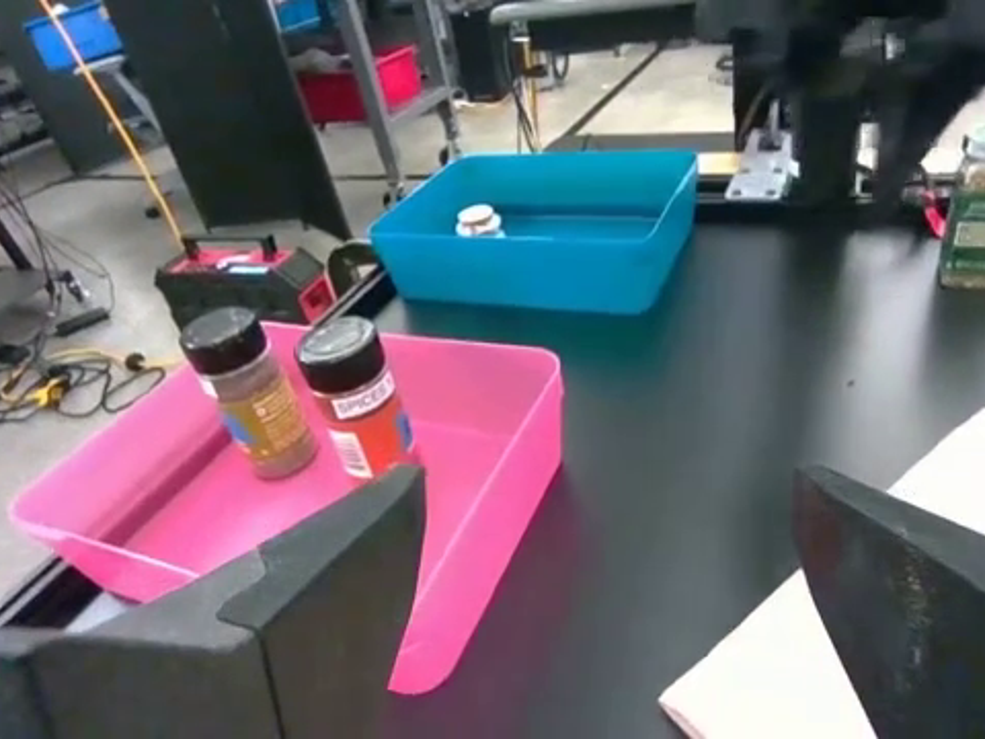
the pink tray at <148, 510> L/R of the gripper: left
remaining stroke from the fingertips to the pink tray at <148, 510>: 260 millimetres
